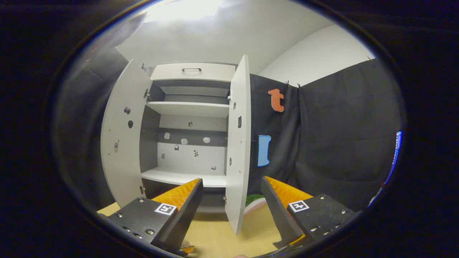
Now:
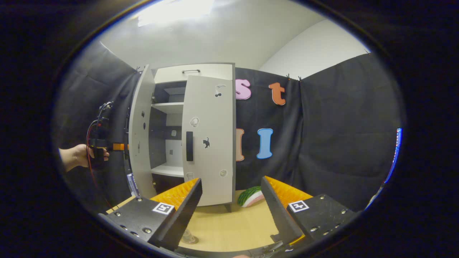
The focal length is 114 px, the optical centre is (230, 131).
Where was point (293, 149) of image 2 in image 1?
[290, 156]
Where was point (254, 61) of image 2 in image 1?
[253, 67]
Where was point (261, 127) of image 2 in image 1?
[259, 134]
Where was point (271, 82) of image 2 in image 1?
[270, 88]
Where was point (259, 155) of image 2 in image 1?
[256, 163]
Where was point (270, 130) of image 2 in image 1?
[268, 137]
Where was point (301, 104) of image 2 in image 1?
[300, 112]
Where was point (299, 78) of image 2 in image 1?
[298, 85]
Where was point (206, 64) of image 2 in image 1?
[208, 63]
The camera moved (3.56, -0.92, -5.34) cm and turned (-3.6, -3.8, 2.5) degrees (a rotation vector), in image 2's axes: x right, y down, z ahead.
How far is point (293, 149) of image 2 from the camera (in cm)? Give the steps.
Match in image 1: (290, 156)
Lens distortion: too large to triangulate
Estimated depth ~ 107.4 cm
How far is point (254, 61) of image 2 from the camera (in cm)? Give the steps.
Match in image 1: (253, 67)
Lens distortion: too large to triangulate
Estimated depth ~ 211.8 cm
